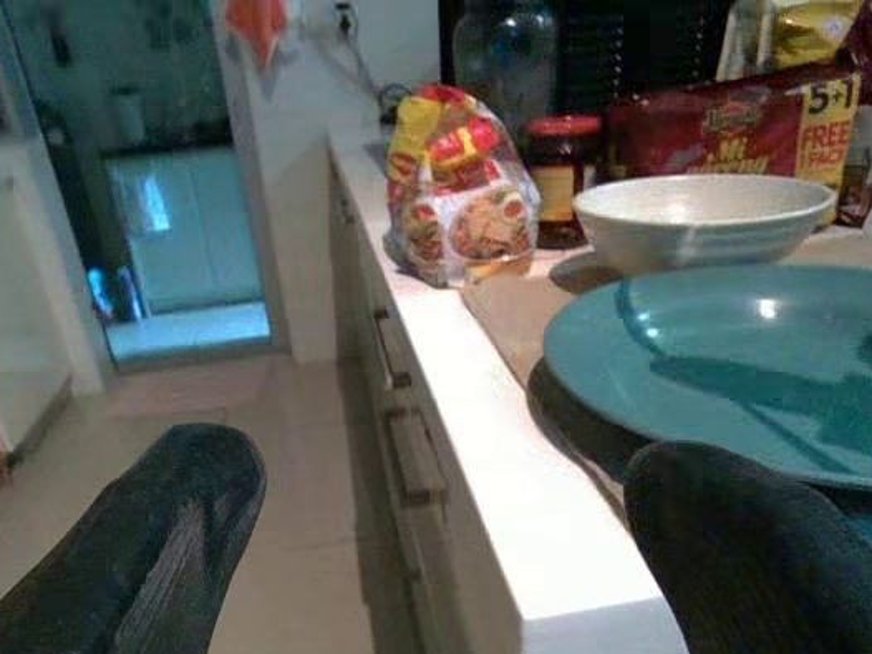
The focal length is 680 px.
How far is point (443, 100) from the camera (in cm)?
51.9
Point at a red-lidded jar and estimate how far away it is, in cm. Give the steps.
Location: (562, 141)
Edges: (564, 117), (564, 248)
Apparent size = 248 - 117 = 131 px
Actual size ≈ 10.5 cm
Depth = focal length * actual size / apparent size = 680 * 10.5 / 131 = 54.5 cm
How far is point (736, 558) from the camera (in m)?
0.075
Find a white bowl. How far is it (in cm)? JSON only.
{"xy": [721, 231], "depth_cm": 37.7}
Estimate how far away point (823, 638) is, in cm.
6.2
